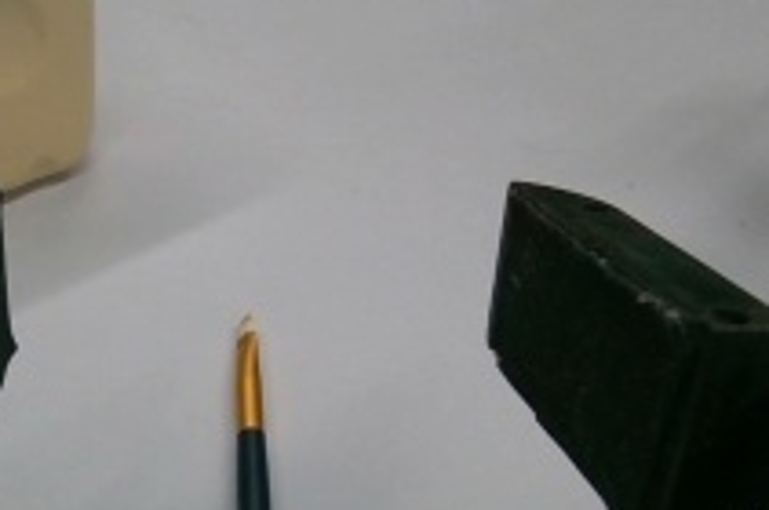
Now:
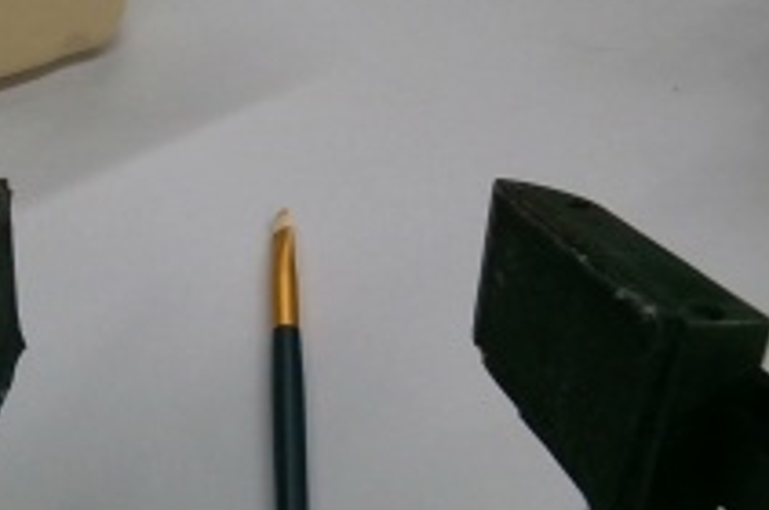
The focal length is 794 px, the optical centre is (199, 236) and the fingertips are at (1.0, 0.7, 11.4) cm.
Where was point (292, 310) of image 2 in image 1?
[256, 414]
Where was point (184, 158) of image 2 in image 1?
[150, 270]
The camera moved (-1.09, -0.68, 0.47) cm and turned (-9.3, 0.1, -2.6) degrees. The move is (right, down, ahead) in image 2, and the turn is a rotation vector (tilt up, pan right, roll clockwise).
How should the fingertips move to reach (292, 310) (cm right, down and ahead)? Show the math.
Match in image 1: (256, 414)
Lens distortion: small
Corrected for the turn = (256, 414) rotated by (9.3, -0.1, 2.6) degrees = (248, 285)
Parallax in x = 248 - 292 = -44 px
Pixels from centre = 248 - 199 = 49 px
Depth = (focal length * move right - pixels from centre * move ahead) / parallax = (794 * (-1.09) - 49 * 0.47) / (-44) = (-865.46 - 23.03) / (-44) = -888.49 / (-44) = 20.2 cm
Right of the camera = (x - centre x) * depth / focal length = (292 - 199) * 20.2 / 794 = 2.4 cm
Down from the camera = (y - centre y) * depth / focal length = (310 - 236) * 20.2 / 794 = 1.9 cm
From the fingertips = (right, down, depth) - fingertips = (2.4, 1.9, 20.2) - (1.0, 0.7, 11.4) = (1.4, 1.2, 8.8) cm
Would the fingertips close on that exact spot? no
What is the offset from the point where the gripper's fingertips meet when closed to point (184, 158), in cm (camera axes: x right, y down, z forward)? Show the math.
Match in image 1: (150, 270)
Lens distortion: small
Corrected for the turn = (150, 270) rotated by (9.3, -0.1, 2.6) degrees = (150, 138)
Parallax in x = 150 - 184 = -34 px
Pixels from centre = 150 - 199 = -49 px
Depth = (focal length * move right - pixels from centre * move ahead) / parallax = (794 * (-1.09) - (-49) * 0.47) / (-34) = (-865.46 - (-23.03)) / (-34) = -842.43 / (-34) = 24.8 cm
Right of the camera = (x - centre x) * depth / focal length = (184 - 199) * 24.8 / 794 = -0.5 cm
Down from the camera = (y - centre y) * depth / focal length = (158 - 236) * 24.8 / 794 = -2.4 cm
From the fingertips = (right, down, depth) - fingertips = (-0.5, -2.4, 24.8) - (1.0, 0.7, 11.4) = (-1.5, -3.1, 13.4) cm
Would the fingertips close on that exact spot? no
